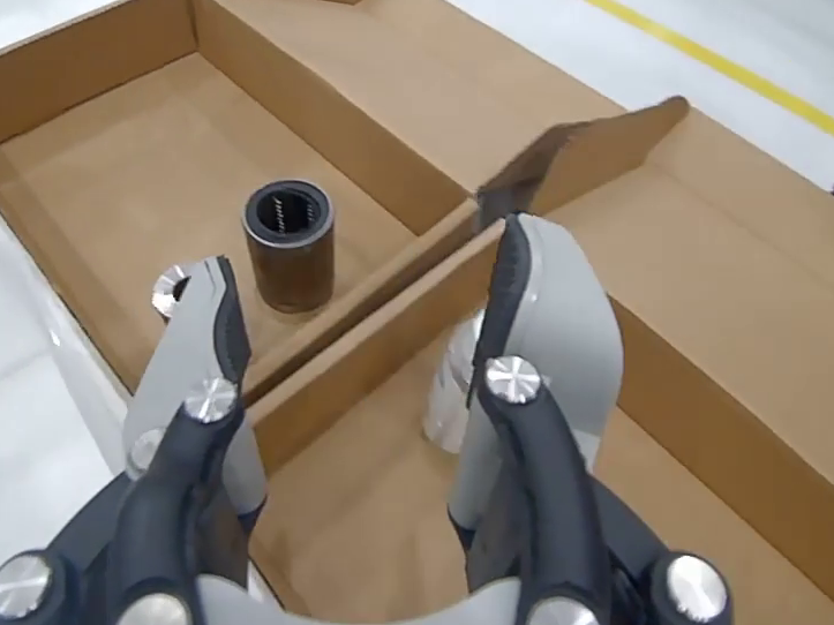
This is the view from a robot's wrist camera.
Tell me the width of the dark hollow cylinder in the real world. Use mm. roughly 48 millimeters
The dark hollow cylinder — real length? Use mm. roughly 83 millimeters
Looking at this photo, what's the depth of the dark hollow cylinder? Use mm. roughly 300 millimeters
